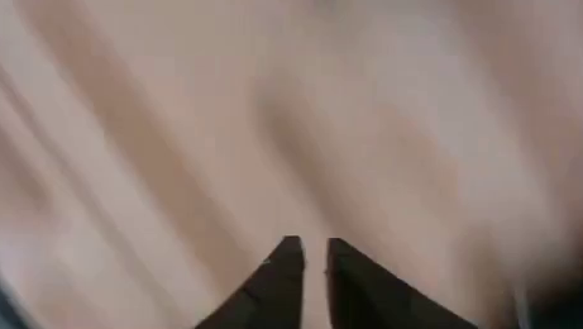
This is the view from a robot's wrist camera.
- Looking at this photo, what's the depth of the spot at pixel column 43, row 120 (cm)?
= 28.0
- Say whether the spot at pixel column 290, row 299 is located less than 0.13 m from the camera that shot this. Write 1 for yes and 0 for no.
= 1
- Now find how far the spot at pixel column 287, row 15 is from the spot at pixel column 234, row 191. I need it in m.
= 0.119
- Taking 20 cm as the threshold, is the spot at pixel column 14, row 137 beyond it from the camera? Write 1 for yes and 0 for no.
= 1
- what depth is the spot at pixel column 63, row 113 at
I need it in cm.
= 27.8
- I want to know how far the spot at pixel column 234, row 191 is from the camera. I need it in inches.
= 10.9
